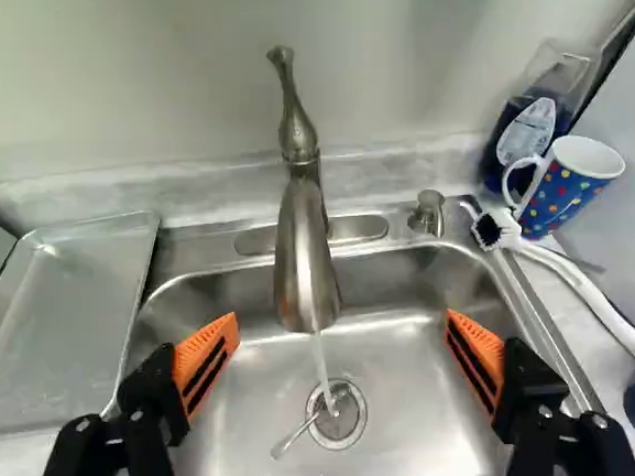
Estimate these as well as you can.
(1) Is the gap between the camera and pixel (131,339) smaller than 700mm?
[A] No
[B] Yes
Solution: B
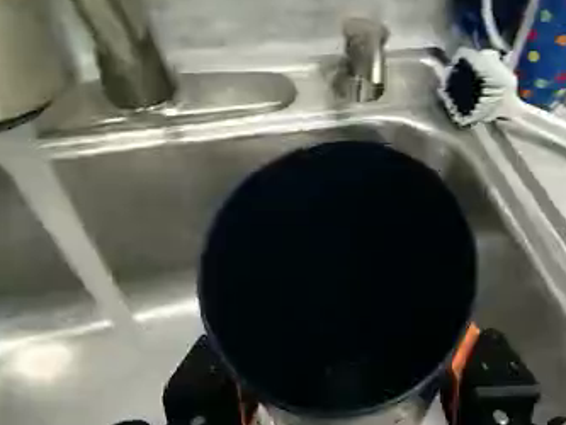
(2) Is the gap between the camera and pixel (82,378) smaller than 1000mm?
[A] Yes
[B] No
Solution: A
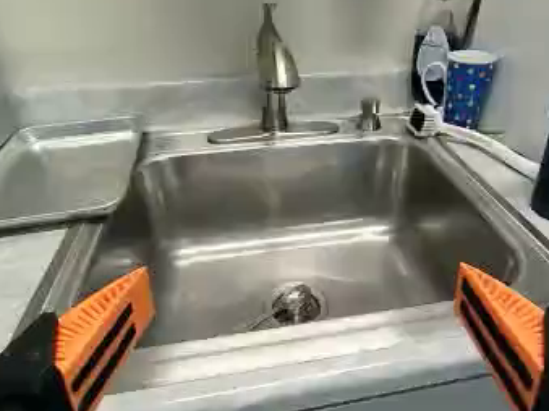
(3) Is the gap between the camera and pixel (36,96) smaller than 1000mm?
[A] Yes
[B] No
Solution: A
